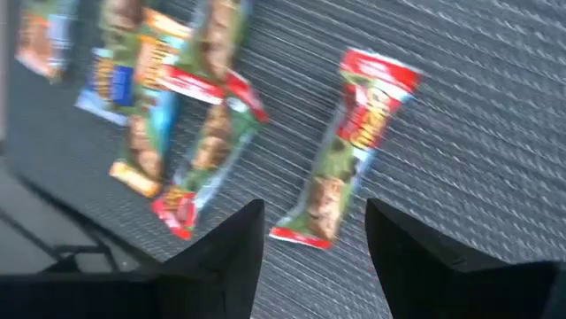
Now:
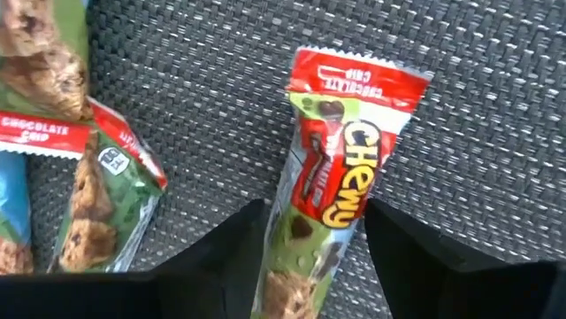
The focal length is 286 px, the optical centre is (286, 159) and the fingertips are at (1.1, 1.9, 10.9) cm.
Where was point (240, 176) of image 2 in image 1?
[302, 126]
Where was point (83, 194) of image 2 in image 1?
[215, 122]
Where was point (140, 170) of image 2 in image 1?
[250, 111]
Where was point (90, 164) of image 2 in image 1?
[223, 105]
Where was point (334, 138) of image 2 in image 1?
[363, 97]
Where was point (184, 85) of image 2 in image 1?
[278, 67]
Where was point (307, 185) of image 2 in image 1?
[344, 120]
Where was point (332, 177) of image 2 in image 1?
[358, 116]
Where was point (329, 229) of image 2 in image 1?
[354, 147]
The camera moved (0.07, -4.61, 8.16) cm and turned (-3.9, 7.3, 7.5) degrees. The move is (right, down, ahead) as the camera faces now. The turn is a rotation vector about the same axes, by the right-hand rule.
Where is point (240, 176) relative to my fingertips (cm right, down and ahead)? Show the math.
Same point in image 1: (302, 126)
Lens distortion: small
Corrected for the turn = (302, 126) rotated by (3.9, -7.3, -7.5) degrees = (260, 107)
Shift in y = 107 − 176 = -69 px
Pixels from centre = 107 − 159 = -52 px
Depth = (focal length × move down − pixels from centre × move ahead) / shift = (286 × (-4.61) − (-52) × 8.16) / (-69) = (-1318.46 − (-424.32)) / (-69) = -894.14 / (-69) = 13.0 cm
Right of the camera = (x − centre x) × depth / focal length = (240 − 286) × 13.0 / 286 = -2.1 cm
Down from the camera = (y − centre y) × depth / focal length = (176 − 159) × 13.0 / 286 = 0.8 cm
Offset = (right, down, depth) − fingertips = (-2.1, 0.8, 13.0) − (1.1, 1.9, 10.9) = (-3.2, -1.1, 2.1) cm
Would closing now pinch that exact spot? no
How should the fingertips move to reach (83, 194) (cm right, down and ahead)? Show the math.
Same point in image 1: (215, 122)
Lens distortion: small
Corrected for the turn = (215, 122) rotated by (3.9, -7.3, -7.5) degrees = (168, 113)
Shift in x = 168 − 83 = 85 px
Pixels from centre = 168 − 286 = -118 px
Depth = (focal length × move right − pixels from centre × move ahead) / shift = (286 × 0.07 − (-118) × 8.16) / 85 = (20.02 − (-962.88)) / 85 = 982.9 / 85 = 11.6 cm
Right of the camera ≈ -8.4 cm
Down from the camera ≈ 1.4 cm
Offset = (right, down, depth) − fingertips = (-8.4, 1.4, 11.6) − (1.1, 1.9, 10.9) = (-9.5, -0.5, 0.7) cm
Would closing now pinch that exact spot? no
